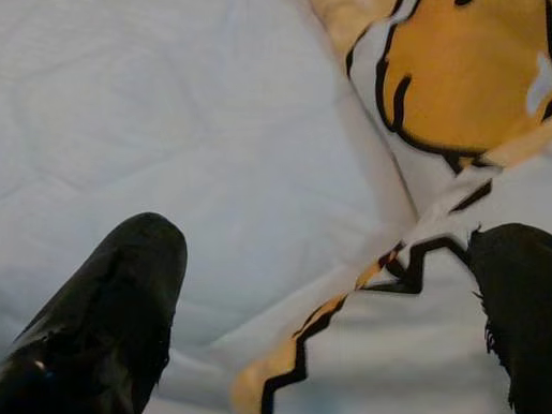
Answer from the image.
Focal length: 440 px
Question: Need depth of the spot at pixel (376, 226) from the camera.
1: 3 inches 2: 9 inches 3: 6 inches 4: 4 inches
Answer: 2

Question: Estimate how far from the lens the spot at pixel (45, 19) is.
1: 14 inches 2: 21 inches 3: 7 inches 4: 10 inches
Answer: 1

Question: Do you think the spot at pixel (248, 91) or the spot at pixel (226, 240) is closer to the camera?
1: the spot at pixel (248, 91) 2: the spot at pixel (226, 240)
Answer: 2

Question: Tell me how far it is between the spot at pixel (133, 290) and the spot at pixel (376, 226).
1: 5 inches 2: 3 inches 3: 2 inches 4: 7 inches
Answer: 4

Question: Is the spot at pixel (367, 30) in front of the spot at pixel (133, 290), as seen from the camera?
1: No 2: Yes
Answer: 1

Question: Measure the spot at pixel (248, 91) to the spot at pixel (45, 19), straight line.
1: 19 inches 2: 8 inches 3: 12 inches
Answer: 2

